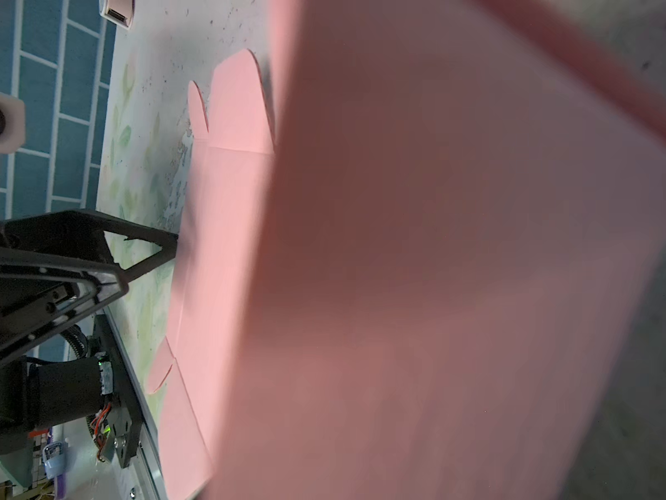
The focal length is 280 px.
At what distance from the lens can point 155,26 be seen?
33.1cm

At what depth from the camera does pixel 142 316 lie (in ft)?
1.085

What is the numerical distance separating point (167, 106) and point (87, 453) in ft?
1.722

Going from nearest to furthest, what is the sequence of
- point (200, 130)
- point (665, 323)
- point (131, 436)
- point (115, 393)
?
point (665, 323) → point (200, 130) → point (131, 436) → point (115, 393)

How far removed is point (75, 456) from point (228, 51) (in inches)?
27.63

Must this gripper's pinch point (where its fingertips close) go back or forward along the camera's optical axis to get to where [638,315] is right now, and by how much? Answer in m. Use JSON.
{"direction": "back", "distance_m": 0.030}

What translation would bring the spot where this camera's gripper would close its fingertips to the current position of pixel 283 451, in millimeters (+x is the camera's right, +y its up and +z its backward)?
(-28, -21, -20)

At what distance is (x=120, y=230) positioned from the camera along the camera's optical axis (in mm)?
239

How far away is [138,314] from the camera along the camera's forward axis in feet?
1.114

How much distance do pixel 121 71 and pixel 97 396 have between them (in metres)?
0.387

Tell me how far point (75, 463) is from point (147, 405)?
41.5 cm

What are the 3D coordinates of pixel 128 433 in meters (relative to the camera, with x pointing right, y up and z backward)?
(-0.211, -0.180, -0.313)

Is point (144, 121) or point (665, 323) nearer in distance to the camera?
point (665, 323)

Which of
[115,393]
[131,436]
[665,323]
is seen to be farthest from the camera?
[115,393]

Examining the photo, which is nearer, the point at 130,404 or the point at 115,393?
the point at 130,404

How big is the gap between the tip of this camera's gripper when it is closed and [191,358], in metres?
0.177

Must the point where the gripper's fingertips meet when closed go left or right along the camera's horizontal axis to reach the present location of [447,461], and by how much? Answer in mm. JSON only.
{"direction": "right", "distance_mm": 31}

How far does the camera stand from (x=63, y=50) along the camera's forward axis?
48.3cm

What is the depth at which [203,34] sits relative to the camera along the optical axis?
0.247 metres

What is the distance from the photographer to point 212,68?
233 millimetres

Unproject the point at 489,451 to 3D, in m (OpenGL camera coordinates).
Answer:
(0.049, -0.059, -0.082)

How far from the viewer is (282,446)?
0.112 m

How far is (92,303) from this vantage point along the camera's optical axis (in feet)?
0.554

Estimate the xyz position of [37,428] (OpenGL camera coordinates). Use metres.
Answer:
(-0.304, -0.173, -0.321)

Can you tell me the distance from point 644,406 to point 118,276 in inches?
8.77

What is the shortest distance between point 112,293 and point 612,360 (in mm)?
220

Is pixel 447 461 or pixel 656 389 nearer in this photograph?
pixel 656 389
